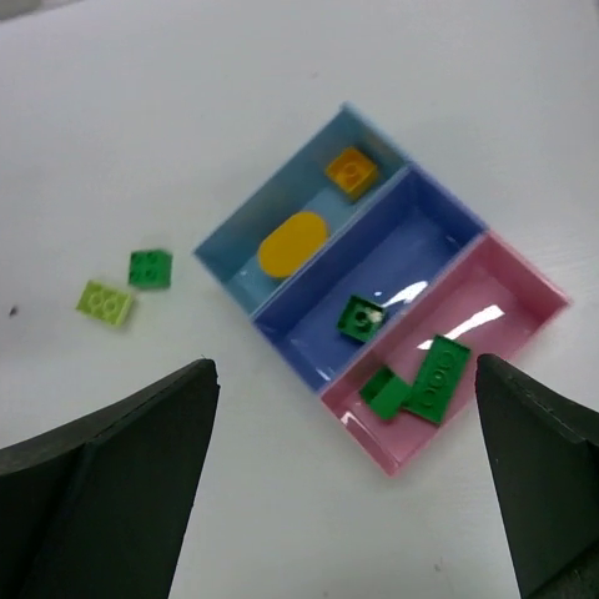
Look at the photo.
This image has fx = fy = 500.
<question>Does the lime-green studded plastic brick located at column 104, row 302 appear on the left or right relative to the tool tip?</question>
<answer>left</answer>
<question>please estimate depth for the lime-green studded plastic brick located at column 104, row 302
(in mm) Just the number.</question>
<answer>437</answer>
